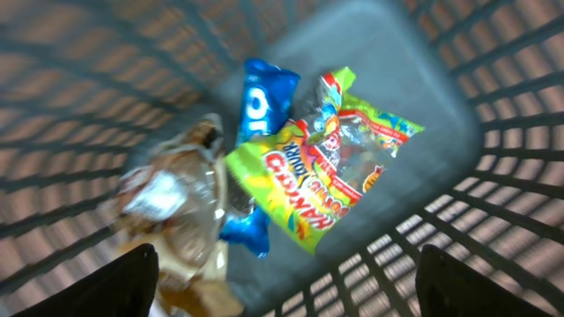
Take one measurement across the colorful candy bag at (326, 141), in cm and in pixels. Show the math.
Real span ≈ 15.2 cm
Endpoints: (265, 210), (363, 100)
Span in the image = sqrt((363 - 265)^2 + (210 - 100)^2) = 147 px
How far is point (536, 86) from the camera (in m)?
0.22
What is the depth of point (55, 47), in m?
0.14
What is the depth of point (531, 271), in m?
0.17
